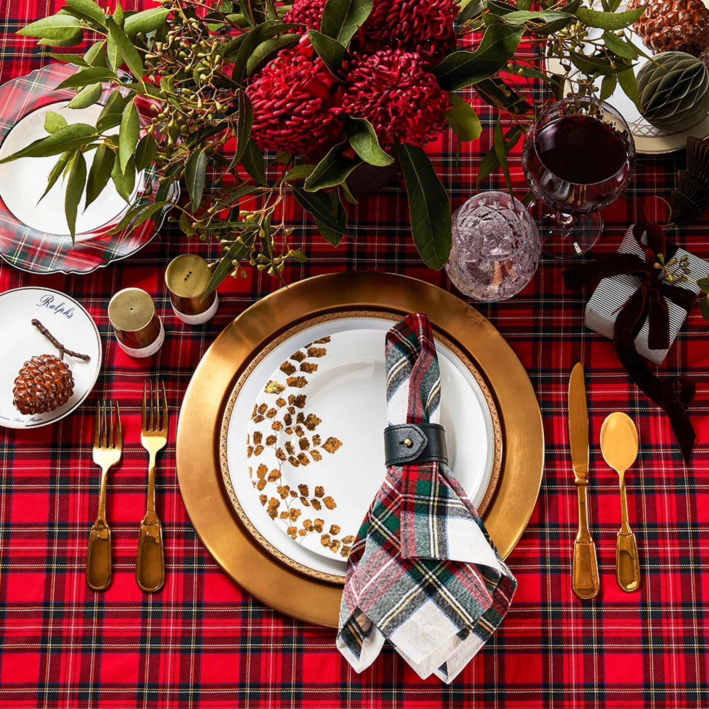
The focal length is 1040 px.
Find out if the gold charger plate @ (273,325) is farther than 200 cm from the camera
No

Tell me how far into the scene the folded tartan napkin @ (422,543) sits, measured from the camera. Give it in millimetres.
About 902 mm

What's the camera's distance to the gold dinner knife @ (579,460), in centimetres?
About 98.3 cm

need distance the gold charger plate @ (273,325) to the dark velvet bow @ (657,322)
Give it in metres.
About 0.361 m

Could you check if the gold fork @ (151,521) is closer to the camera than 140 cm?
Yes

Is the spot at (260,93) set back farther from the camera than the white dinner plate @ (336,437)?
No

